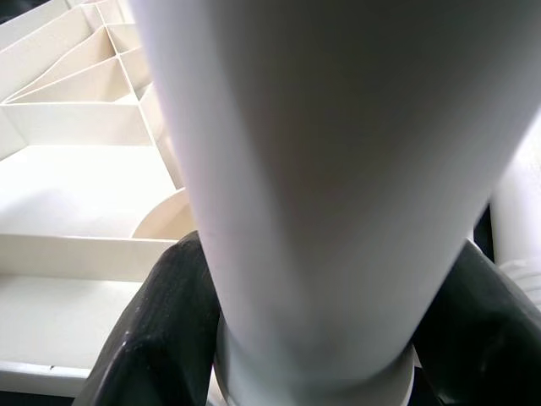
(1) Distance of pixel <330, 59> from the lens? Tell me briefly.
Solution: Looks like 0.038 metres.
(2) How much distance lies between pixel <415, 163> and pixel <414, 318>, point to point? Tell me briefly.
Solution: Approximately 0.030 metres.
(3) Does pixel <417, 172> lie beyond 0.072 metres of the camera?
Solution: No.
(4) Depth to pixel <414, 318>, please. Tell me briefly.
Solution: Depth: 0.059 metres.
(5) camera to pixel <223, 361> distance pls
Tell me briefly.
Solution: Estimated at 0.066 metres.
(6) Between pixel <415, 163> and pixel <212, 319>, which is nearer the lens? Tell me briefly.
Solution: Going with pixel <415, 163>.
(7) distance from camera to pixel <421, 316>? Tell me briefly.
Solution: Roughly 0.061 metres from the viewpoint.
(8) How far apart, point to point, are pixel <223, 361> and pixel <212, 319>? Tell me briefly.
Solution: Straight line: 0.008 metres.
